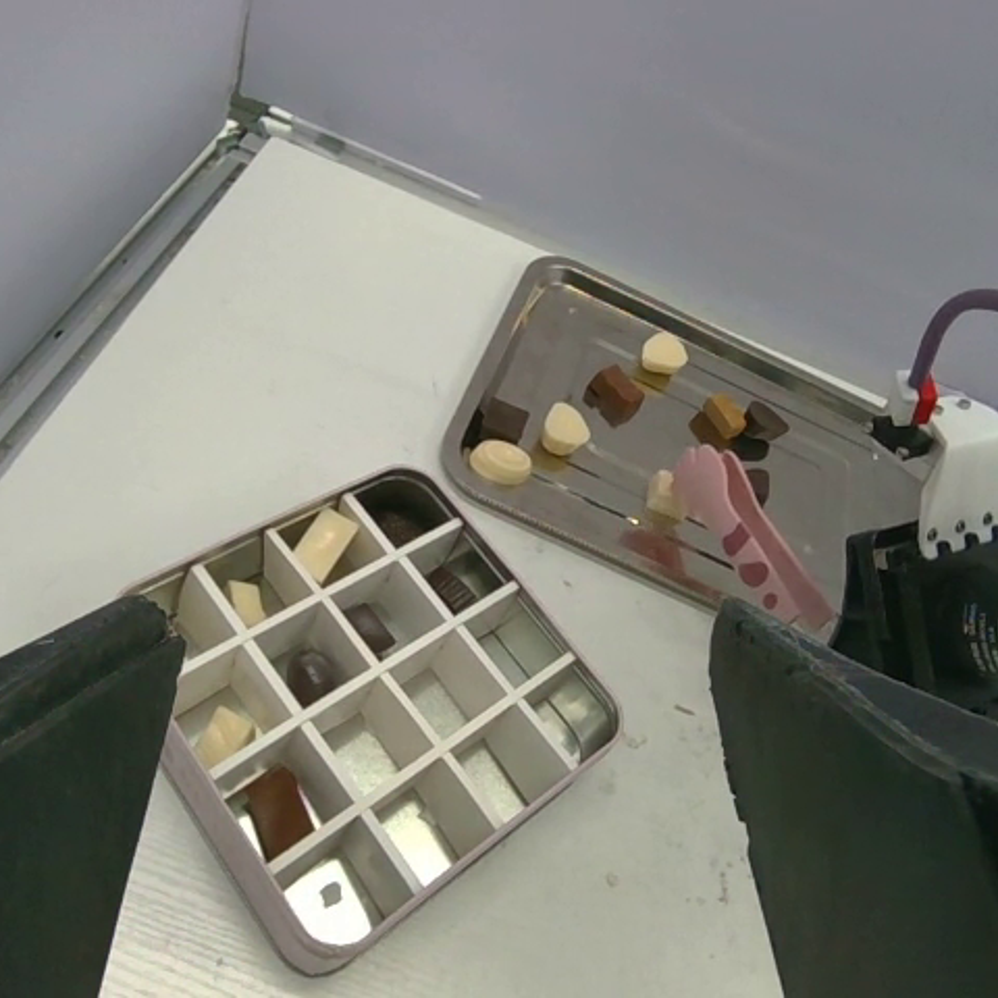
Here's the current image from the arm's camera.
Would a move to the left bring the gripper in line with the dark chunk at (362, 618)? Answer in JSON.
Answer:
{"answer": true}
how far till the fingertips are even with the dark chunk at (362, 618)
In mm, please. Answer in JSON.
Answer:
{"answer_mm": 160}
